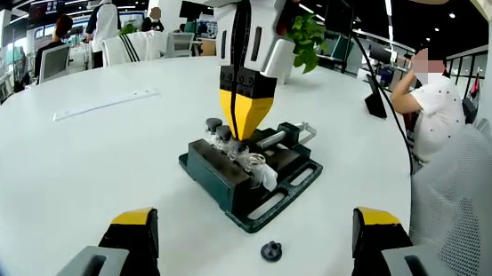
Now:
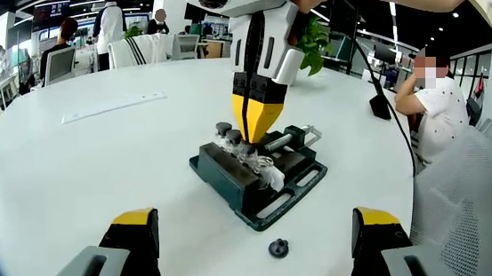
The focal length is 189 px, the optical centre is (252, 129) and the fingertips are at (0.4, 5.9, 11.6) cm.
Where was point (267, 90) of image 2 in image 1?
[255, 84]
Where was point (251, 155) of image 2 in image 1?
[242, 153]
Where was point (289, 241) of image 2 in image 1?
[282, 244]
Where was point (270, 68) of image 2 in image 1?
[258, 61]
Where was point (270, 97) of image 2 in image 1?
[259, 91]
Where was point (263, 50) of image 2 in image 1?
[250, 41]
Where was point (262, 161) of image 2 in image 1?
[254, 158]
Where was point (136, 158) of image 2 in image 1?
[126, 156]
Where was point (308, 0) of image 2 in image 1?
out of view
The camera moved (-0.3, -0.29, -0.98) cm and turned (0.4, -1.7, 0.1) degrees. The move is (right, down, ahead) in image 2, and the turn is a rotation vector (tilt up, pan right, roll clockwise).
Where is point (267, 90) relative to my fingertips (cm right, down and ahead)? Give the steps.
Match in image 1: (255, 84)
Lens distortion: small
Without the rotation = (255, 84) rotated by (-0.4, 1.7, -0.1) degrees = (261, 85)
Parallax in x = 261 - 267 = -6 px, too small to triangulate
Depth by eye ≈ 15.3 cm
Right of the camera = (x - centre x) × depth / focal length = (267 - 252) × 15.3 / 189 = 1.2 cm
Down from the camera = (y - centre y) × depth / focal length = (90 - 129) × 15.3 / 189 = -3.2 cm
Offset = (right, down, depth) - fingertips = (1.2, -3.2, 15.3) - (0.4, 5.9, 11.6) = (0.8, -9.1, 3.7) cm
Is that point where the fingertips would close? no
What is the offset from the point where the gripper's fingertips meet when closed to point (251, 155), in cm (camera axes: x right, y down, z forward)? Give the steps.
Match in image 1: (242, 153)
Lens distortion: small
Without the rotation = (242, 153) rotated by (-0.4, 1.7, -0.1) degrees = (248, 154)
Parallax in x = 248 - 251 = -3 px, too small to triangulate
Depth by eye ≈ 19.4 cm
Right of the camera = (x - centre x) × depth / focal length = (251 - 252) × 19.4 / 189 = -0.1 cm
Down from the camera = (y - centre y) × depth / focal length = (155 - 129) × 19.4 / 189 = 2.7 cm
Offset = (right, down, depth) - fingertips = (-0.1, 2.7, 19.4) - (0.4, 5.9, 11.6) = (-0.5, -3.2, 7.8) cm
Is that point where the fingertips would close? no
